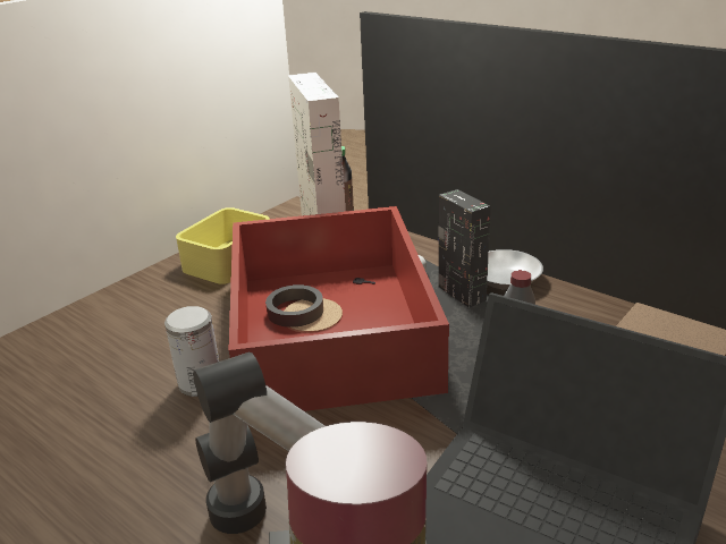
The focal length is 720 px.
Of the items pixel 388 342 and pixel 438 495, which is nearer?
pixel 438 495

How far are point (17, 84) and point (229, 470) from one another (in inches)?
28.64

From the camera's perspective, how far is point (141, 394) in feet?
3.547

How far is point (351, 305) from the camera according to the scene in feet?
4.152

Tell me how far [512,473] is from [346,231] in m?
0.589

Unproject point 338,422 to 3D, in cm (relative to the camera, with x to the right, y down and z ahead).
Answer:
(-3.4, 21.0, 100.9)

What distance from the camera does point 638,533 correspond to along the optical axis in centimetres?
80.7

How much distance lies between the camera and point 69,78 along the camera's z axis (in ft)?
3.927

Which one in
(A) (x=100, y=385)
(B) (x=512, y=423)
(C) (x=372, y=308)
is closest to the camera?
(B) (x=512, y=423)

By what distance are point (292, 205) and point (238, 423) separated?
0.979 metres

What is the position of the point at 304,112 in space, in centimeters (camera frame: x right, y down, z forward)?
(-10.8, -29.5, 134.1)

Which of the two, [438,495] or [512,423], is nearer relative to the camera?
[438,495]

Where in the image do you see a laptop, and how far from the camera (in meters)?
(581, 435), 0.889 meters

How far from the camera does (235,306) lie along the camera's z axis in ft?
3.468

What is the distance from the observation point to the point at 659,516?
825 millimetres

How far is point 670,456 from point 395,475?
530mm

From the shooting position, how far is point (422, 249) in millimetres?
1443

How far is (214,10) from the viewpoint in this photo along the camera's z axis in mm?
1378

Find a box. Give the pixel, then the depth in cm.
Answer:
[463,247], 120.6 cm
